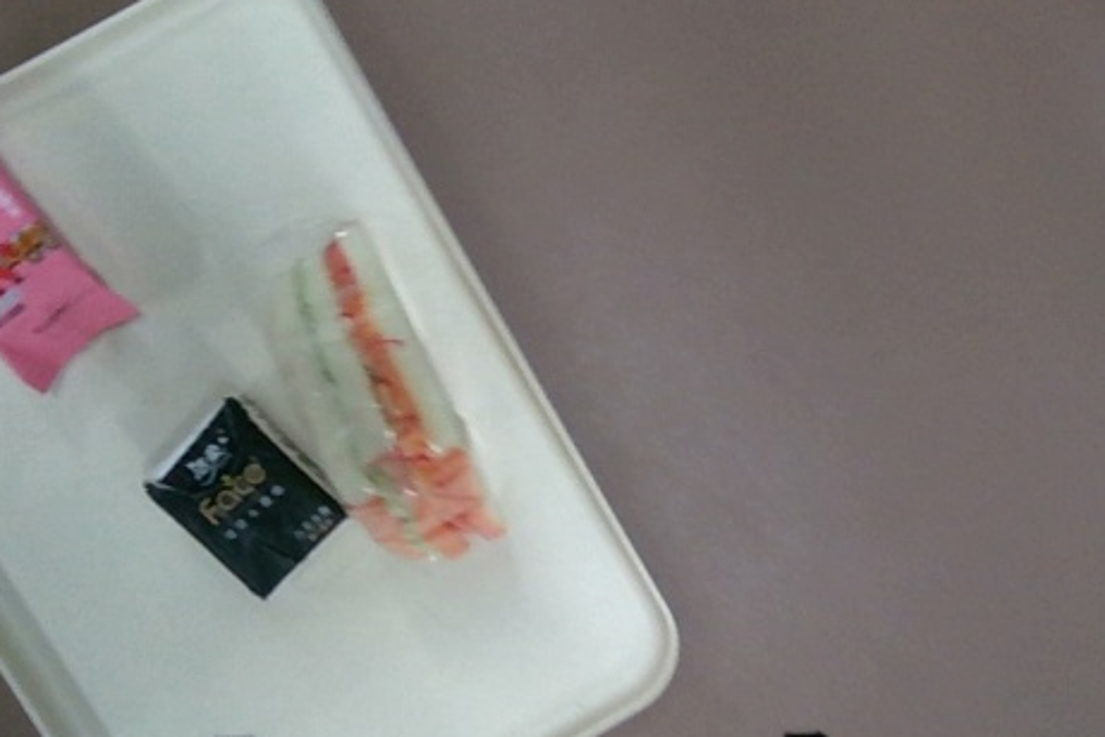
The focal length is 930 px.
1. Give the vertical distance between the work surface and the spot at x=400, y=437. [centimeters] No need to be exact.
3 cm.
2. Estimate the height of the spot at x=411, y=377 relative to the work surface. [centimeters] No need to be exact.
3 cm.
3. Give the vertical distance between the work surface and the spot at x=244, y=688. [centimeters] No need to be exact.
0 cm.
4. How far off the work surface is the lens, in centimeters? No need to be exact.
42 cm.
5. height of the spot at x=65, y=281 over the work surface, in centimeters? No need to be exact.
4 cm.
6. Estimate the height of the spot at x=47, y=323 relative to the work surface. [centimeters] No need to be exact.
3 cm.
